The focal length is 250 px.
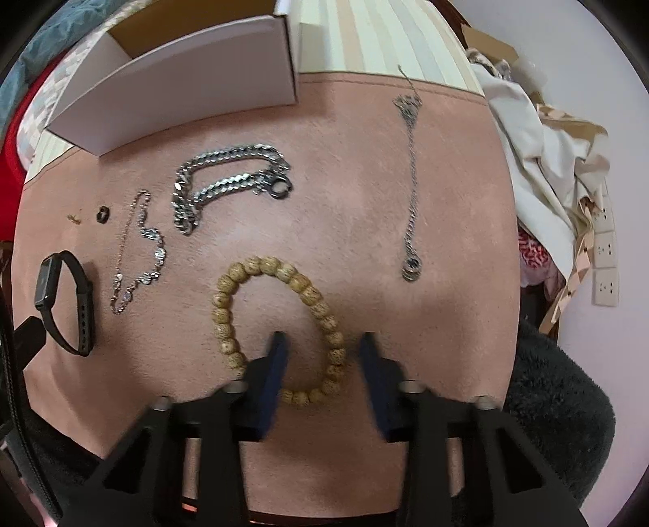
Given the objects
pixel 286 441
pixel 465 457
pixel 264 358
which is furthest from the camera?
pixel 286 441

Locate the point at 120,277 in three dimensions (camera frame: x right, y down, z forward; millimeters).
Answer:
(-139, 1, 131)

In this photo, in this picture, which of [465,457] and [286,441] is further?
[286,441]

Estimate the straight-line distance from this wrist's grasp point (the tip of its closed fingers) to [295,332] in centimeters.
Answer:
1.7

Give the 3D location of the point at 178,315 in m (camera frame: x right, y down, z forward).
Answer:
(-0.086, 0.024, 0.130)

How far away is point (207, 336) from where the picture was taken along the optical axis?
5.12 inches

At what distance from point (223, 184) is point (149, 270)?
0.072m

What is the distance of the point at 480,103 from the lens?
134 millimetres

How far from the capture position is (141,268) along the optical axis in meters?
0.131

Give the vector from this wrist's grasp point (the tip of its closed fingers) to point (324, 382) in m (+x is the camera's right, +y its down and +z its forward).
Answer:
(0.000, 0.022, 0.000)

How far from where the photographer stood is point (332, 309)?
0.130m

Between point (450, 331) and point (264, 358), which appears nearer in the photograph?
point (264, 358)

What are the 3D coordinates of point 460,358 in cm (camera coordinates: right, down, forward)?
(8.4, 5.1, 13.0)

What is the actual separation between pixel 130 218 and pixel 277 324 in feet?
0.413

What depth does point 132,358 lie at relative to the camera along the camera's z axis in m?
0.129

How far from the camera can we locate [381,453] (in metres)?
0.129

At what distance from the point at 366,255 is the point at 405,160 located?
64 mm

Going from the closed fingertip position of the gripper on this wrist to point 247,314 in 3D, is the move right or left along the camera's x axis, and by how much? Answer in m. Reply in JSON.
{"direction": "left", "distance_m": 0.042}

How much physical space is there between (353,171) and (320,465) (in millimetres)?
183

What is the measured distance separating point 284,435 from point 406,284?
11.5cm

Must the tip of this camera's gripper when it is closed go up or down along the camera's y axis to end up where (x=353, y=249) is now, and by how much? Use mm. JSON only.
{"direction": "up", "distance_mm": 50}

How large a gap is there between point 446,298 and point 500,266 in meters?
0.048

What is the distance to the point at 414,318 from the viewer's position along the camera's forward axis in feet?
0.429

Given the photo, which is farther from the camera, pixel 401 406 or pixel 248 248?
pixel 248 248

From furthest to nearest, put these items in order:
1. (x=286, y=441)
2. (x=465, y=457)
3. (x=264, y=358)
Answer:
1. (x=286, y=441)
2. (x=264, y=358)
3. (x=465, y=457)

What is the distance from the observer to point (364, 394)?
0.129 meters

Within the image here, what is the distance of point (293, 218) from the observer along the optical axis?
132 mm
